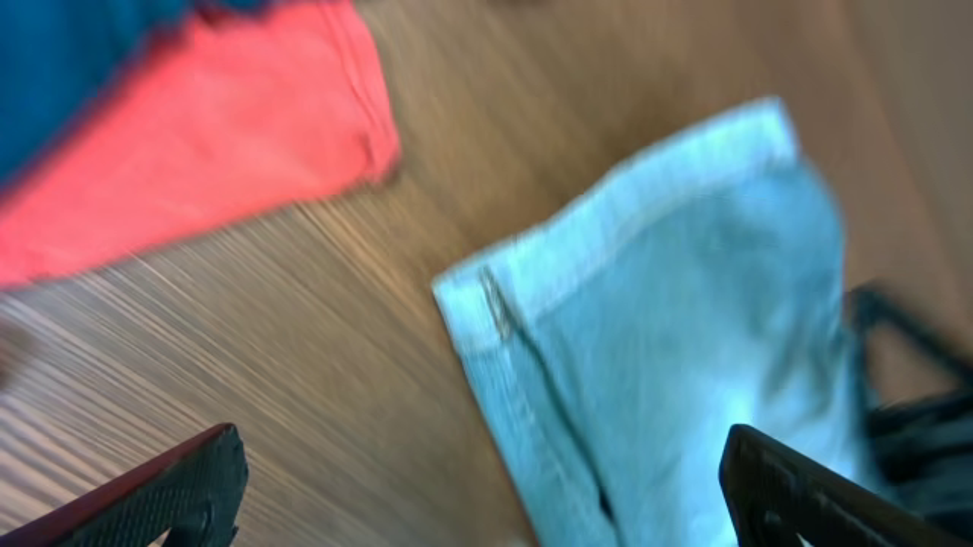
Let me know the depth of the denim. Write numbers in words. twenty-five centimetres
how much left or right till im lined up with the denim
Write numbers in words. right five centimetres
